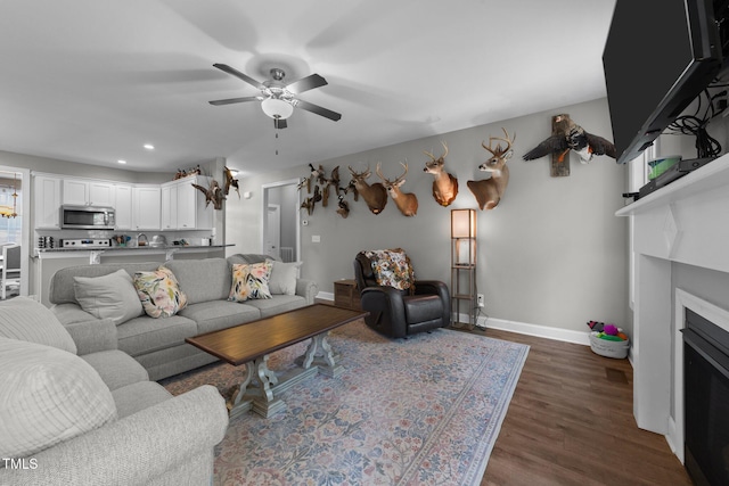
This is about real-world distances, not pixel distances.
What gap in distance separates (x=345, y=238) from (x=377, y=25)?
10.7 feet

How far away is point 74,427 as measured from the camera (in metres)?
0.71

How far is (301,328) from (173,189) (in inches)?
209

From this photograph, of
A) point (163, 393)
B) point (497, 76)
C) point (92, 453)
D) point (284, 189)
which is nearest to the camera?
point (92, 453)

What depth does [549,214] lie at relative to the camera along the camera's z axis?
316 cm

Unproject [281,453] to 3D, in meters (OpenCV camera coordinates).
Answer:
(-0.42, 1.07, 1.48)

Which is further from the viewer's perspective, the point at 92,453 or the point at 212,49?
the point at 212,49

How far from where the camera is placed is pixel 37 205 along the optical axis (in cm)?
487

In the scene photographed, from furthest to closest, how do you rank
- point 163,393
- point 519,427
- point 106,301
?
point 106,301, point 519,427, point 163,393

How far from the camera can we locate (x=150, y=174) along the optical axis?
20.5 feet

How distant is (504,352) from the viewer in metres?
2.75

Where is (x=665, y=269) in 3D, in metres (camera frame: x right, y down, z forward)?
(1.67, 0.15, 1.62)

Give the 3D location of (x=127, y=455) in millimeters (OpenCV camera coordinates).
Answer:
(-570, 512, 702)

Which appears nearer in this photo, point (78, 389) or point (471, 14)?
point (78, 389)

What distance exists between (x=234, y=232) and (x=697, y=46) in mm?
7008

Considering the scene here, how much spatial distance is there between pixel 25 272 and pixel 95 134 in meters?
2.76

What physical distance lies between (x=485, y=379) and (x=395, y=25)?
2.62 m

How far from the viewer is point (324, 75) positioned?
2582mm

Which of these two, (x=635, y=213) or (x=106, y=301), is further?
(x=106, y=301)

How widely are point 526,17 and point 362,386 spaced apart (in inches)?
107

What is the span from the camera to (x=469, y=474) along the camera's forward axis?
53.9 inches

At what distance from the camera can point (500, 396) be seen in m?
2.02

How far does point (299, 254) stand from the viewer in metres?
5.47
